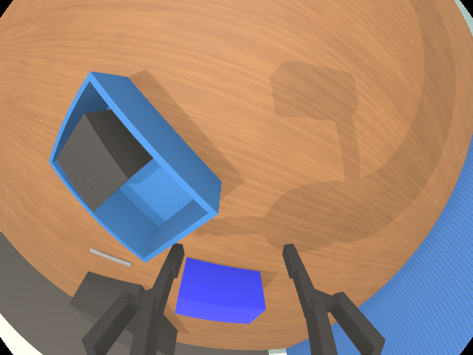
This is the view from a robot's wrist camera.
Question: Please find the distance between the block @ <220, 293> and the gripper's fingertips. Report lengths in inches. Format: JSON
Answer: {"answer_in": 2.1}

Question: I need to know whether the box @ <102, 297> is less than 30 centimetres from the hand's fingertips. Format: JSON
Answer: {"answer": true}

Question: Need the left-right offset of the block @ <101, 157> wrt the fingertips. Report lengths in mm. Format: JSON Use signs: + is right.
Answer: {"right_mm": -68}

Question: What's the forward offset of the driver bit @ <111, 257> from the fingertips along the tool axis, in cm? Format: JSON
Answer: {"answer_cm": 2.3}

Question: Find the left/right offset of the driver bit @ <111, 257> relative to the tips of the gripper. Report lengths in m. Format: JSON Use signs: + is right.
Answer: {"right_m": -0.150}

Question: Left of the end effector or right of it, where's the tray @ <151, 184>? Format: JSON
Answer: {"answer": "left"}

